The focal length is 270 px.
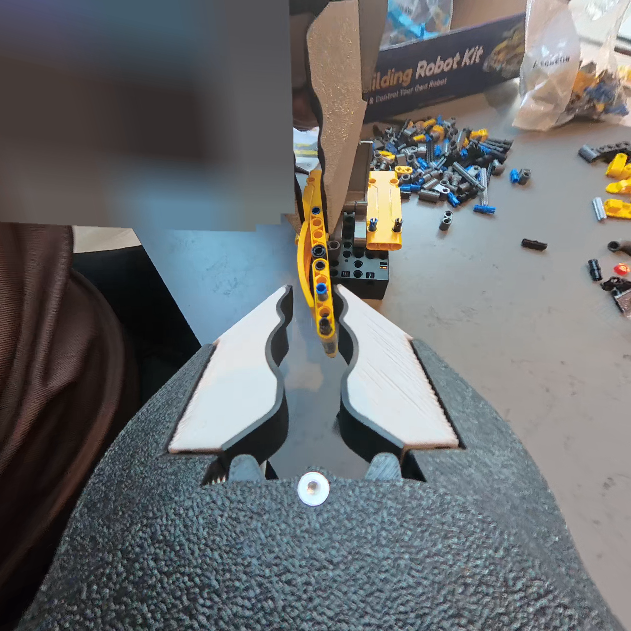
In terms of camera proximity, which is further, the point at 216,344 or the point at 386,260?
the point at 386,260

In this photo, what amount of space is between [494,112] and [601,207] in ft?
0.51

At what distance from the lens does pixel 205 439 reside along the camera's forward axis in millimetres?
64

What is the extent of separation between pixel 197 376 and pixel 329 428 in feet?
0.33

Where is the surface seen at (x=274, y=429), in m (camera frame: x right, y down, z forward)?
(-0.011, 0.030, 0.070)

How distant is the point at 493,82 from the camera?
11.90 inches

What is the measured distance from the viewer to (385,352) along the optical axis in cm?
9.1

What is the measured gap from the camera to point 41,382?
0.564 ft

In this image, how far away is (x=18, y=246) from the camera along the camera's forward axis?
186 mm

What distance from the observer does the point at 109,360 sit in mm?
235

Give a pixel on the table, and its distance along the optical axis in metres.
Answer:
[465, 343], 0.177 metres

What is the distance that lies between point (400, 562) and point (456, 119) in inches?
14.19

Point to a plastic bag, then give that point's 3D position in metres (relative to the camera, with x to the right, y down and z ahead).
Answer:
(572, 63), at (0.227, -0.222, 0.238)

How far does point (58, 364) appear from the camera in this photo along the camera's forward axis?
0.19 metres

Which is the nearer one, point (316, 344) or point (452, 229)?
point (316, 344)

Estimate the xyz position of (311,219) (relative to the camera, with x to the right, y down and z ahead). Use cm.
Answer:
(-0.2, -5.2, 14.7)

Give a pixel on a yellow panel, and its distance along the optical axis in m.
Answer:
[384,209], 0.188 m

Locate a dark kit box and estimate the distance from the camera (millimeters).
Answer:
[444, 70], 274 millimeters

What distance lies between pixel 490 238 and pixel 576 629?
23.0 cm

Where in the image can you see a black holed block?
(360, 273)

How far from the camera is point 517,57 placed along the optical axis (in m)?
0.29

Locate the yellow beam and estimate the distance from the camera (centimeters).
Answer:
[323, 308], 12.7 centimeters

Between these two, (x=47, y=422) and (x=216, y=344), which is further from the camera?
(x=47, y=422)
